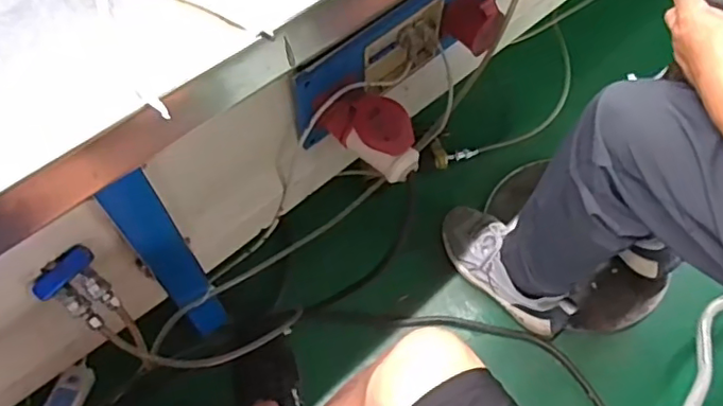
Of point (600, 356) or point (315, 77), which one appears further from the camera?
point (600, 356)

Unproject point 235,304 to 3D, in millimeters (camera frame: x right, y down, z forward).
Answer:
(-216, 173, 1076)

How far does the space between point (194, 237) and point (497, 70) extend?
72.9 centimetres

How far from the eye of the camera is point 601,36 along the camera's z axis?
121.0 cm

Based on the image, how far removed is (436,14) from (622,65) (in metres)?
0.547

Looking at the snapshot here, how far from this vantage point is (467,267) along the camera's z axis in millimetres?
1066

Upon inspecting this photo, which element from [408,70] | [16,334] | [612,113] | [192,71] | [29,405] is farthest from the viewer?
[29,405]

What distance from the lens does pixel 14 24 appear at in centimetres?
41.8

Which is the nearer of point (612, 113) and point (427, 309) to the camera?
point (612, 113)

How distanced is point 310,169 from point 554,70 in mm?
646

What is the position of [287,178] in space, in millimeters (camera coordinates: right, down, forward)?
(-105, -36, 871)

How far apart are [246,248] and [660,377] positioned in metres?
0.721

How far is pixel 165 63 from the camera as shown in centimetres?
39.4

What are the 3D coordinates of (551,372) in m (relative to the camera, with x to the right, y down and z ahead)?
(0.310, 0.275, 1.006)

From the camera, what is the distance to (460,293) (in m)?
1.101

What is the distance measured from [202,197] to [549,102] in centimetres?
79.4

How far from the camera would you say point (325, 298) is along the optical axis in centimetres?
107.2

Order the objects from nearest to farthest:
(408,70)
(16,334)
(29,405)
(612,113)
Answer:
(612,113) < (16,334) < (408,70) < (29,405)

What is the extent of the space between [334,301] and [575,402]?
16.75 inches

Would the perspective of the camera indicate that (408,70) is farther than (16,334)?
Yes

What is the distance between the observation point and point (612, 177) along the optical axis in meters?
0.664

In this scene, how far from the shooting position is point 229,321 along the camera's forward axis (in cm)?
104.7

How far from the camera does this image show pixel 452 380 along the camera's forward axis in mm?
531
